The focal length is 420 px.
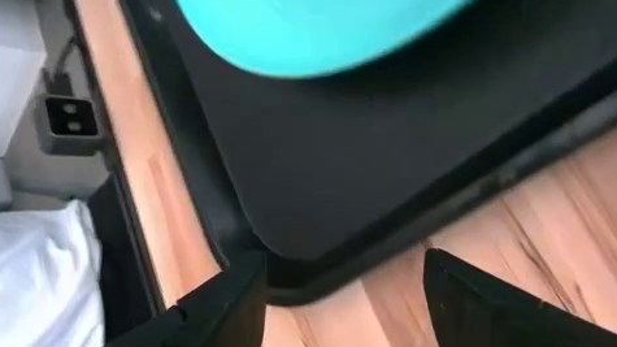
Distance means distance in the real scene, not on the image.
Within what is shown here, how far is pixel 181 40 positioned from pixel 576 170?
0.267 m

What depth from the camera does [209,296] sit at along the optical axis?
0.245ft

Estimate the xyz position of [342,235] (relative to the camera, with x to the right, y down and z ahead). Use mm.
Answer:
(18, 33, 219)

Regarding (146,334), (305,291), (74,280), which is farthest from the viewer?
(74,280)

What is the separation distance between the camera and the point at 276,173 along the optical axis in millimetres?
252

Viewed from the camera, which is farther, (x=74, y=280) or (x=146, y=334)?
(x=74, y=280)

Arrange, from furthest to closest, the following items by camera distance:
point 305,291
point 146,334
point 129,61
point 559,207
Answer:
1. point 129,61
2. point 305,291
3. point 559,207
4. point 146,334

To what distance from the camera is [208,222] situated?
260 mm

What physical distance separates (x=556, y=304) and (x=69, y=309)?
0.772m

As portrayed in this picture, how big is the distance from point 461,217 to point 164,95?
0.710 feet

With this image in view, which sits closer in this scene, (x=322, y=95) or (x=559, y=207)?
(x=559, y=207)

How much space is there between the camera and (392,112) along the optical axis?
201 mm

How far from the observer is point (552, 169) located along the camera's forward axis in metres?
0.158

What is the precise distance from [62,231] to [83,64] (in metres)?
0.493

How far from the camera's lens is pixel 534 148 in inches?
5.79

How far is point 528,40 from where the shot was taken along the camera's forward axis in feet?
0.537

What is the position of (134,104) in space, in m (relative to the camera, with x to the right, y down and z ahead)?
(-0.149, -0.059, 0.362)

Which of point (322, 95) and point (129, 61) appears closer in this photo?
point (322, 95)

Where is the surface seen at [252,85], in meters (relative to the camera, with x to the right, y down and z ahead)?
(-0.035, -0.055, 0.266)

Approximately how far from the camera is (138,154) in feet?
1.177

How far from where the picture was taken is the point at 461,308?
83 mm

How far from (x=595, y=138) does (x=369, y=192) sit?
3.87 inches

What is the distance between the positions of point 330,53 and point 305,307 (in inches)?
5.44
